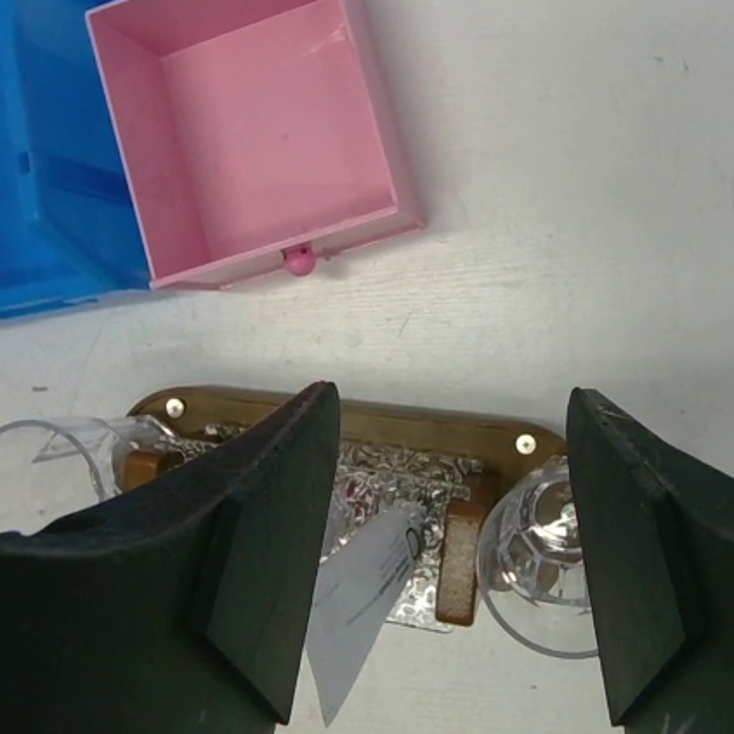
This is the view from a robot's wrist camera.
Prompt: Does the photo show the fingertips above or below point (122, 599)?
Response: above

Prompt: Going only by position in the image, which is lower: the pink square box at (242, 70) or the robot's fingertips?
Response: the robot's fingertips

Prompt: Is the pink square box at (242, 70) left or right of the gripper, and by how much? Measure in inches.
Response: left 5.6

